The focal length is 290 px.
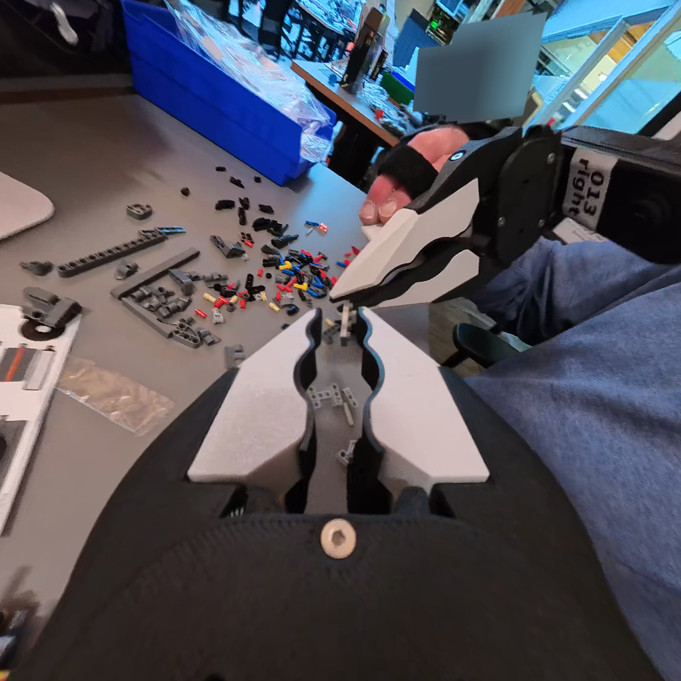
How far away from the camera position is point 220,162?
0.456 m

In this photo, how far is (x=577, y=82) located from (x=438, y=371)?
5.598m

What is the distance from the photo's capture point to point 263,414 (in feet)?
0.254

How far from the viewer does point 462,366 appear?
1778 millimetres

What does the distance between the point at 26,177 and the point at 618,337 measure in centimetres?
59.3

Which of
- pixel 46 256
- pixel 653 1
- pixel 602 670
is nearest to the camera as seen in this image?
pixel 602 670

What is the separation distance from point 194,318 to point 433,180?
0.230m

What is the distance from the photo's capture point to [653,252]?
0.138m

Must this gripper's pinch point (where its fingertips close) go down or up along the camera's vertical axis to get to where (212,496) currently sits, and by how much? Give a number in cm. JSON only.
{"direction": "down", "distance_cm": 4.8}

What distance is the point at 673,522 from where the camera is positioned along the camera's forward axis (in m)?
0.180

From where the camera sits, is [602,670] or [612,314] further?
[612,314]

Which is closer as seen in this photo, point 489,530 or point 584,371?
point 489,530

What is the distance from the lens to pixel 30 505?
155 mm

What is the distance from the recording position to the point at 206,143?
1.544ft

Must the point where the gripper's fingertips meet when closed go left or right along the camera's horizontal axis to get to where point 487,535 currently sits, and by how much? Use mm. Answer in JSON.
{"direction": "right", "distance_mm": 26}

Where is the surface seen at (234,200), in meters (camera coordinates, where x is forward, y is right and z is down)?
(0.415, -0.154, -0.203)

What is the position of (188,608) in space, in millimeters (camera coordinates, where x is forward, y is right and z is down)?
(42, -22, 39)

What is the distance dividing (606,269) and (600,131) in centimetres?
25.3

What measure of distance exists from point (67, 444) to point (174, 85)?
1.732 ft

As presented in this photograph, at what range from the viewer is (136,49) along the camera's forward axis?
1.362 ft

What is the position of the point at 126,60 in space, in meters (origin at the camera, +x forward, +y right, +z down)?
(0.468, -0.350, -0.459)

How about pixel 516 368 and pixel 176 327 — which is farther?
pixel 516 368

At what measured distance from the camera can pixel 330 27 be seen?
452.2 cm

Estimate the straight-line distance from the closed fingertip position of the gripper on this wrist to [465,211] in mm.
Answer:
94

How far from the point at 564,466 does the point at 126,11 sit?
0.742m

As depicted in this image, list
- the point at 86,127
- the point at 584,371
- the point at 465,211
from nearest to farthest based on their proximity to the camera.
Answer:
the point at 465,211 < the point at 584,371 < the point at 86,127

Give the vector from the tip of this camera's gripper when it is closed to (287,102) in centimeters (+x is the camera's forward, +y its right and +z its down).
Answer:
(30.0, -8.4, -36.1)
